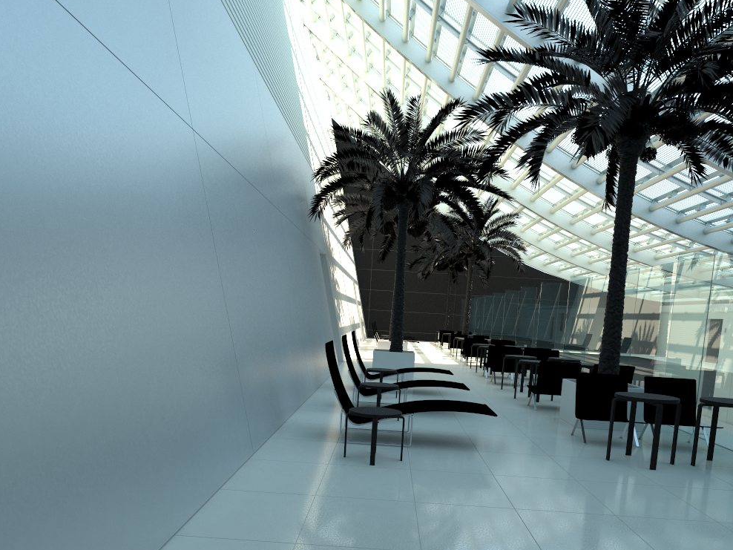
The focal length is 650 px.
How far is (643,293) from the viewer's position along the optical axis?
12.0 meters

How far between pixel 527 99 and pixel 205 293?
21.2 ft

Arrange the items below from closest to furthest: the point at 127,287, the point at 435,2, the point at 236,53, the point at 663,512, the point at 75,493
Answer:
the point at 75,493
the point at 127,287
the point at 663,512
the point at 236,53
the point at 435,2

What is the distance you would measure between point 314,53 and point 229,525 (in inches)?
1240

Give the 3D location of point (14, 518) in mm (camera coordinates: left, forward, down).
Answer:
(1420, 2469, 967)

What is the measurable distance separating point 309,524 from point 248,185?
18.8ft

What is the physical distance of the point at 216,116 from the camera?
26.1 ft

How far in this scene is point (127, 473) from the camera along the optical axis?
3557mm

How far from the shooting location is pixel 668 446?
27.3 ft

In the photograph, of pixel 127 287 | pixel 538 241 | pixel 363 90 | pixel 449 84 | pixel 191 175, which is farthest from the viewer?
pixel 538 241

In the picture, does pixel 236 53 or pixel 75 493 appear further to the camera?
pixel 236 53

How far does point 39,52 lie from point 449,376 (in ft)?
46.4

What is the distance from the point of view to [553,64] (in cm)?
996

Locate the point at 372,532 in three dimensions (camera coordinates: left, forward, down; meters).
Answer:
(-0.04, 4.27, 1.78)

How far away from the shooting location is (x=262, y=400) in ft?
24.3

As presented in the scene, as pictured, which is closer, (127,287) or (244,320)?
(127,287)

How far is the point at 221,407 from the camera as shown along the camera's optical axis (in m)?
5.69

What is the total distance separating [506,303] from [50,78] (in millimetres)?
21123

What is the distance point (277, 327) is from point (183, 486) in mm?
4977

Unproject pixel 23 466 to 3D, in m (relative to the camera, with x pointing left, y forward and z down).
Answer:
(1.44, 2.62, 0.79)

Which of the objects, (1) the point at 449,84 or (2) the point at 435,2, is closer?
(2) the point at 435,2

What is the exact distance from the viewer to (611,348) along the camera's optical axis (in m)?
9.95

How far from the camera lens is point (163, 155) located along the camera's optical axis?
5555mm
